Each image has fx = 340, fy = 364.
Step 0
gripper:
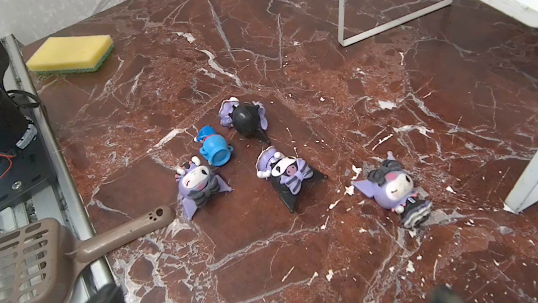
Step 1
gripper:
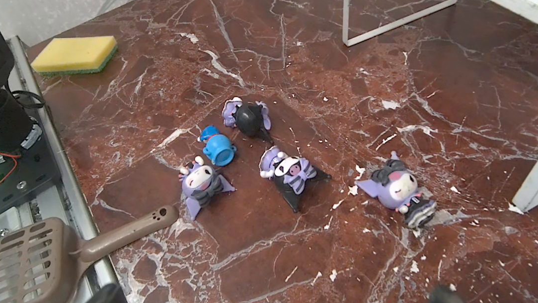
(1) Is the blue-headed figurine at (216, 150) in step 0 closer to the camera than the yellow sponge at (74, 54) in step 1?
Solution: Yes.
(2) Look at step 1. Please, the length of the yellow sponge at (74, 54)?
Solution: 12.8 cm.
